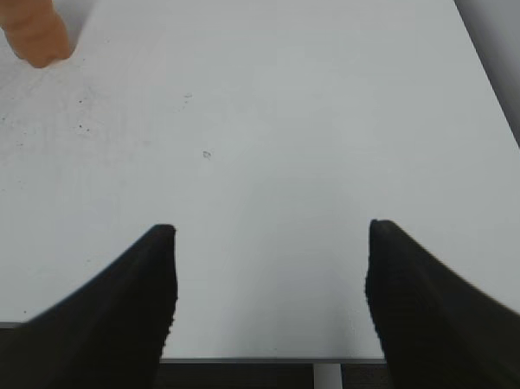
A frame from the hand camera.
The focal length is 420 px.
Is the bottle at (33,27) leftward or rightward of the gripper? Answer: Left.
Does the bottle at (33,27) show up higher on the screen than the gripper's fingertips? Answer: Yes.
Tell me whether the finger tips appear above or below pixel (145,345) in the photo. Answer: Above.
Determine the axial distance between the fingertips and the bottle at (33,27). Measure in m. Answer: 0.352 metres.
